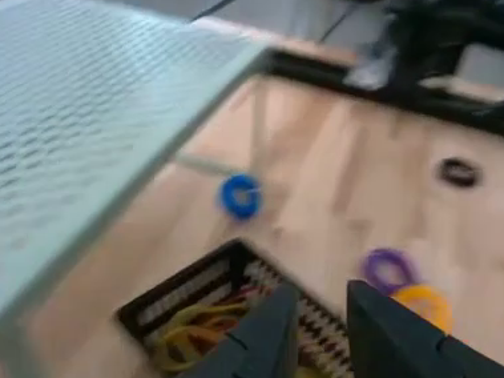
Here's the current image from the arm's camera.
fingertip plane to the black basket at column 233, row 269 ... 20.8 cm
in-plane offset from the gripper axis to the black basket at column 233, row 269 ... left by 5.2 cm, down by 9.6 cm
